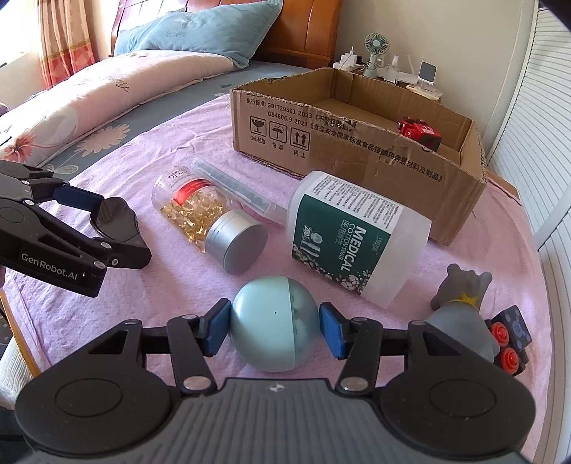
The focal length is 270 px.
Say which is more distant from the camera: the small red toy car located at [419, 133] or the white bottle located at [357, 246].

The small red toy car

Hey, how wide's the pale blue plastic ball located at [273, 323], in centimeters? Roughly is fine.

Approx. 4 centimeters

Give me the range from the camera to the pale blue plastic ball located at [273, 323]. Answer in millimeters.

Approx. 120 millimeters

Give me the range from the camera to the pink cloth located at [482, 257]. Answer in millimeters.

Approx. 207 millimeters

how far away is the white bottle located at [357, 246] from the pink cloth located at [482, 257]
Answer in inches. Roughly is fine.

Approx. 7 inches

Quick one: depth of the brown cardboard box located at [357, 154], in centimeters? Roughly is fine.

Approx. 21 centimeters

